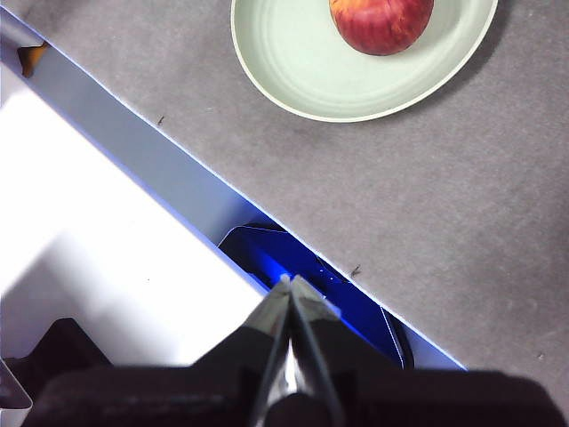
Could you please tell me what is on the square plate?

The plate is round, holding a red fruit.

In three-dimensional space, how far apart are the spot at (253, 341) and the plate located at (302, 72) in centimetres? Leave out the unit.

28.1

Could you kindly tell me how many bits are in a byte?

Eight bits

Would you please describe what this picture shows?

A gripper is seen above a grey surface with a red fruit on a pale green plate, beside a white area and a gap with something blue in it.

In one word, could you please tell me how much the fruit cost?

Unknown

